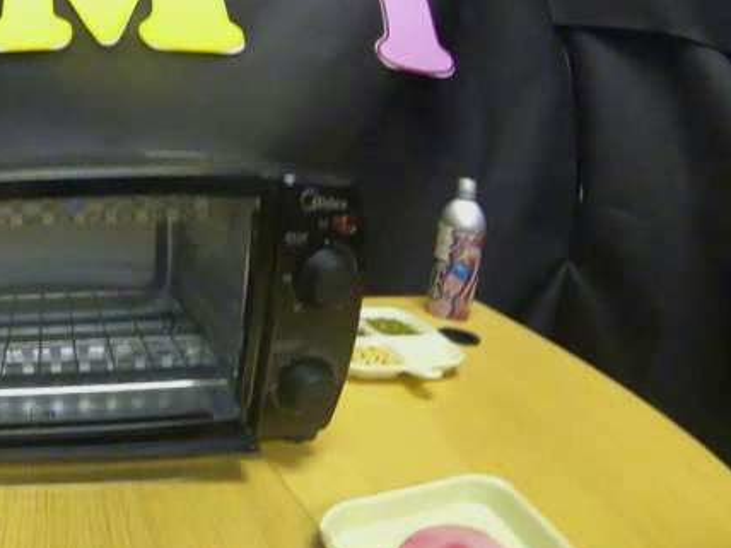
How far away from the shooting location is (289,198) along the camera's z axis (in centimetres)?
27.2

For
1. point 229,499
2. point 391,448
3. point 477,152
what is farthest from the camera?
point 477,152

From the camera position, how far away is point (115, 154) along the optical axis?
0.560 m

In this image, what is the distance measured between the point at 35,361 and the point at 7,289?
0.126m

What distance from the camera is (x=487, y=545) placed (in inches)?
11.01

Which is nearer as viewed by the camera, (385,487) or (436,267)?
(385,487)

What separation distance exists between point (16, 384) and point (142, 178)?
166 millimetres

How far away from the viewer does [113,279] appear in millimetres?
428

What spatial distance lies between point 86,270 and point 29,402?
7.45 inches

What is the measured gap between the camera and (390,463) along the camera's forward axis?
1.120ft

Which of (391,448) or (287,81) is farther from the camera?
(287,81)

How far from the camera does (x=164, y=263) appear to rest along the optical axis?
43.7 centimetres

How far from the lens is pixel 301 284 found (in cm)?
28.4

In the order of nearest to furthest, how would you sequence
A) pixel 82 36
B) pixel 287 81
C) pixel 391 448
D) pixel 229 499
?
pixel 229 499 → pixel 391 448 → pixel 82 36 → pixel 287 81

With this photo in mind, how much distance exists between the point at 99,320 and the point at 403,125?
561mm

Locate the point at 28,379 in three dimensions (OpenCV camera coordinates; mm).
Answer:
(-200, 72, 275)

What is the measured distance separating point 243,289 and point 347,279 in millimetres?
57

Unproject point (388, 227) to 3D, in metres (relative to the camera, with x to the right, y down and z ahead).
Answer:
(0.037, -0.074, 0.805)

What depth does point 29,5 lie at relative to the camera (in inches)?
18.95

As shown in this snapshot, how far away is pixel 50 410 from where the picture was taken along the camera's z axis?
0.259 m

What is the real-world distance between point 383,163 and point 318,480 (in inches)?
22.22

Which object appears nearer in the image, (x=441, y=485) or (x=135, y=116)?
(x=441, y=485)

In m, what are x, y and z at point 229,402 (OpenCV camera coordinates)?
(-0.077, 0.085, 0.304)
